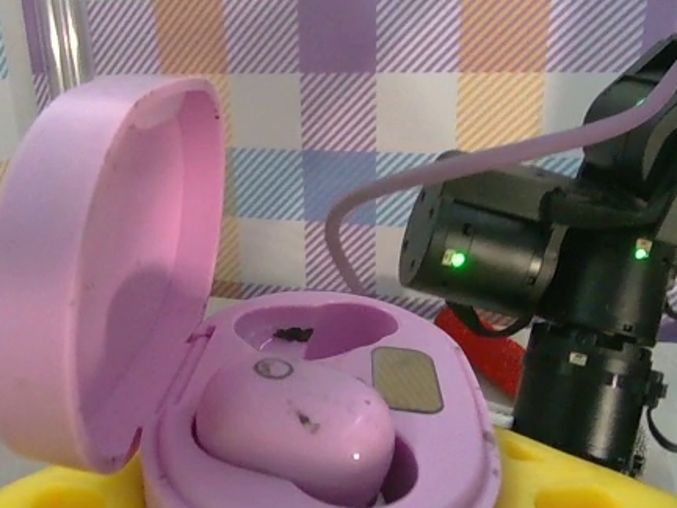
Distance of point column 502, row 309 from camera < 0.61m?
yes
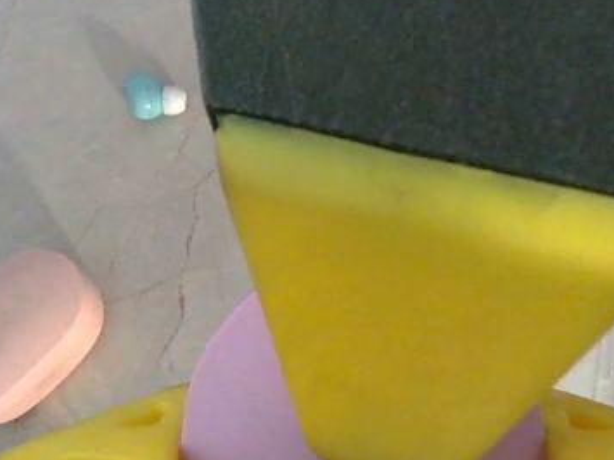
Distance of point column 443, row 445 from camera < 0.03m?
no
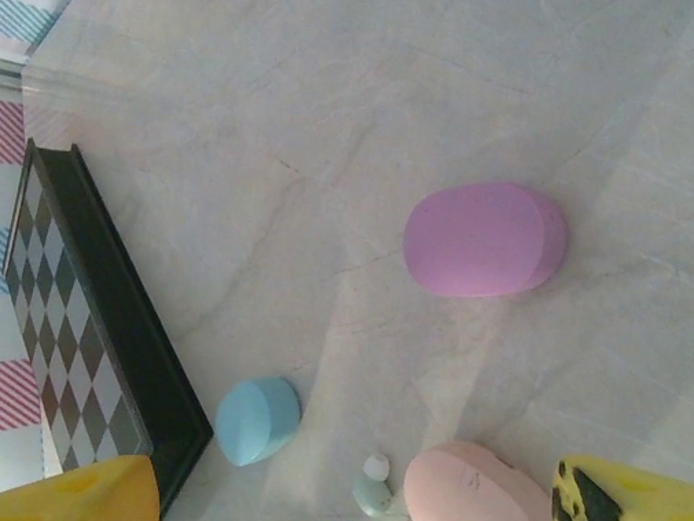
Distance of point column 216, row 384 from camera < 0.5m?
yes
